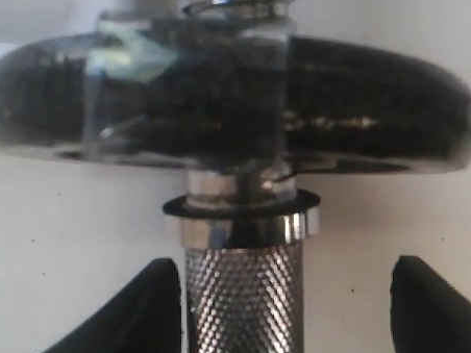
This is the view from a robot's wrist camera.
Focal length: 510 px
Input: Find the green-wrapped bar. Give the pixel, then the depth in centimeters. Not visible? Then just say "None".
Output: None
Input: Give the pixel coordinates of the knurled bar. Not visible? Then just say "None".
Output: column 244, row 337
